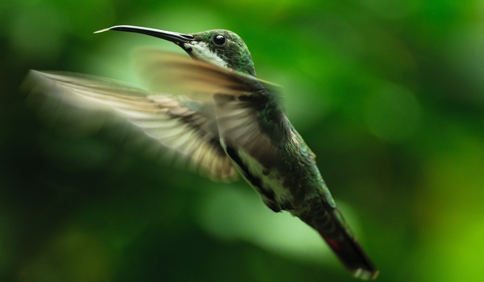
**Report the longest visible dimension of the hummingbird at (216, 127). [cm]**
Approximately 10.6 centimeters.

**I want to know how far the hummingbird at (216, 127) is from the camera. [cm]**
Approximately 18.4 centimeters.

